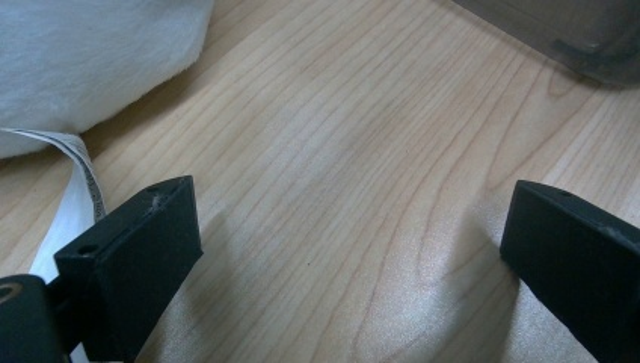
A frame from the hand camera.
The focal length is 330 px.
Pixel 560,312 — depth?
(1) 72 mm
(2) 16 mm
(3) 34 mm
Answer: 1
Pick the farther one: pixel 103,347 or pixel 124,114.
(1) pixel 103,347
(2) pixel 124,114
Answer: 2
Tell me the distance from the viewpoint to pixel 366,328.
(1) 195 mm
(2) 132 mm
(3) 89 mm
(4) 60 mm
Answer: 3
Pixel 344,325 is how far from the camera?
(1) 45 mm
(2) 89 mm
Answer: 2
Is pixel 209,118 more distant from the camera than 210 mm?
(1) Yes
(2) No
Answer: 2
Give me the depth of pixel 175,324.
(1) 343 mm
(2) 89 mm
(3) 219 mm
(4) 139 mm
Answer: 2
